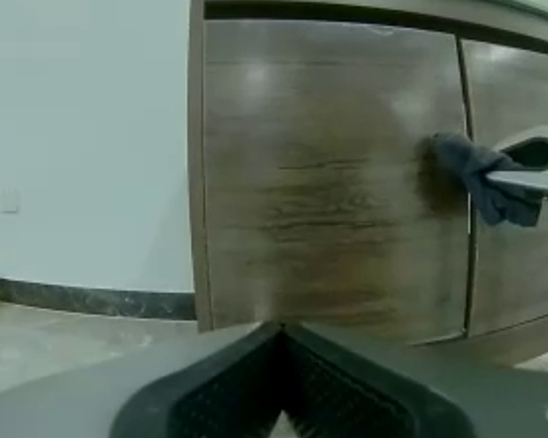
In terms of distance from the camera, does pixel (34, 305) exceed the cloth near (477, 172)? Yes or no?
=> yes
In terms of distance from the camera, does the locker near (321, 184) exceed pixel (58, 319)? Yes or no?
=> no
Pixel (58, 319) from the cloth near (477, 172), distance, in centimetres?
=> 111.9 centimetres
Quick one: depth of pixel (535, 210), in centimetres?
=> 30.5 centimetres
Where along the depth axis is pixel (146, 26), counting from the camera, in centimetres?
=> 78.4 centimetres
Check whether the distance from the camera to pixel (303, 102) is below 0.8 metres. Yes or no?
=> yes
